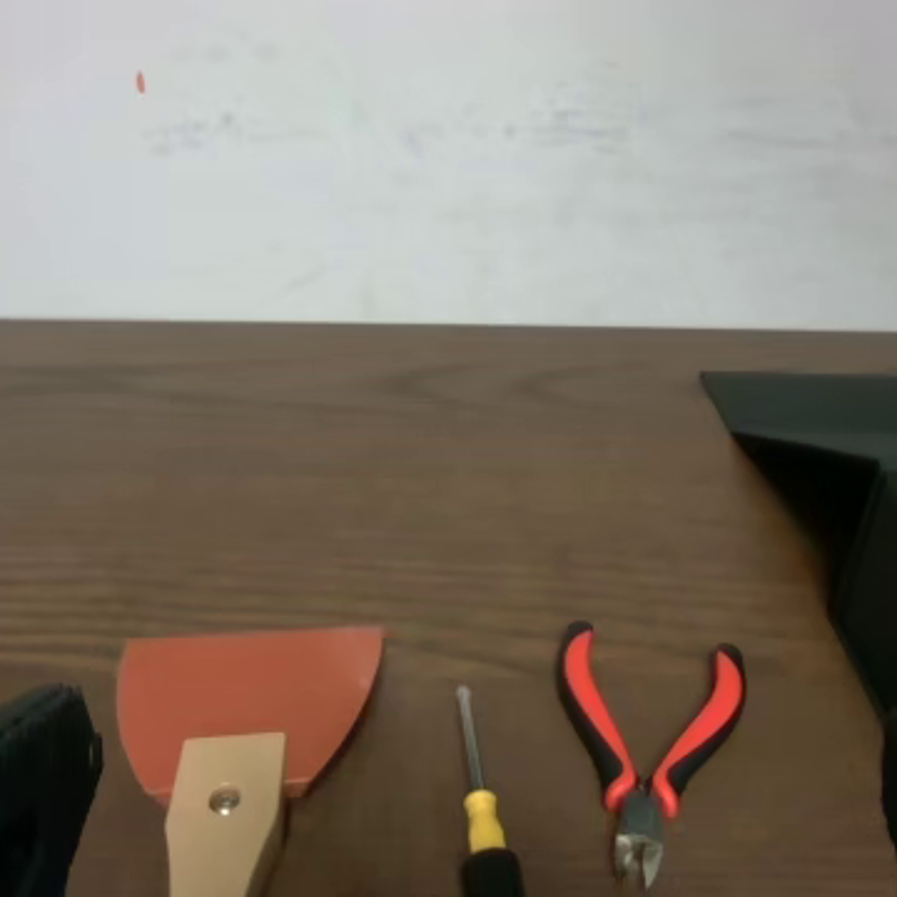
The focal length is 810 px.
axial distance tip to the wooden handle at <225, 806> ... 11 centimeters.
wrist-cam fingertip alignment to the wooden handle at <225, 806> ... 9 centimeters to the left, then 14 centimeters down.
